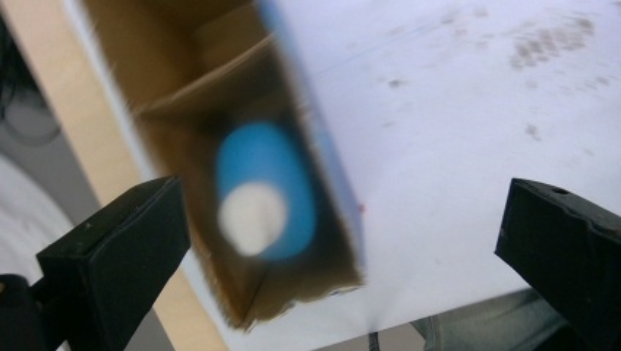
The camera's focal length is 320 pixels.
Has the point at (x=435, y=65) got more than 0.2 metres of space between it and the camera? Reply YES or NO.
YES
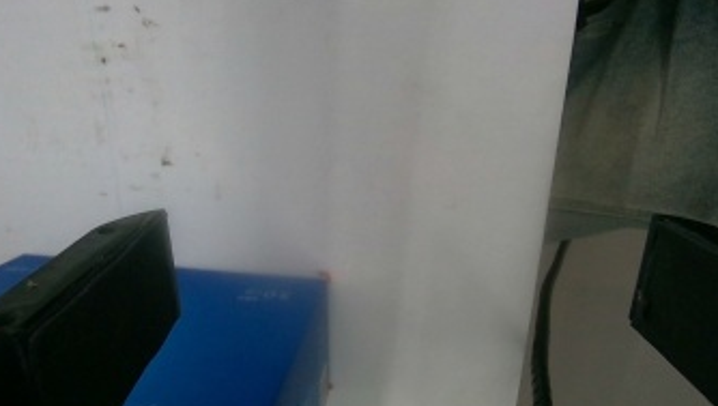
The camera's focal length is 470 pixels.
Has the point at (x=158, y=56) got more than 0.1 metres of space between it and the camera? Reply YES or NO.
YES
